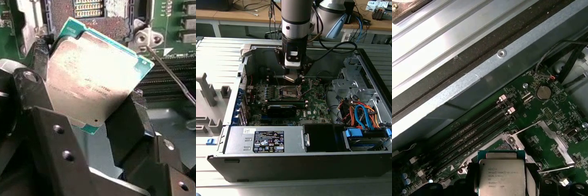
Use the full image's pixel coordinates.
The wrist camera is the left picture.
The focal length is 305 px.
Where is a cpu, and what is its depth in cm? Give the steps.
Position in the image: (95, 80)
Edge pixels: (49, 57), (123, 98)
Size in the image = √((123 - 49)² + (98 - 57)²) = 85 px
Actual size ≈ 4.0 cm
Distance from the camera = focal length × actual size / size in the image = 305 × 4.0 / 85 = 14.4 cm
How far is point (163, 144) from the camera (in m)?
0.119
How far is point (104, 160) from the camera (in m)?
0.214
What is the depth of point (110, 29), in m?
0.211
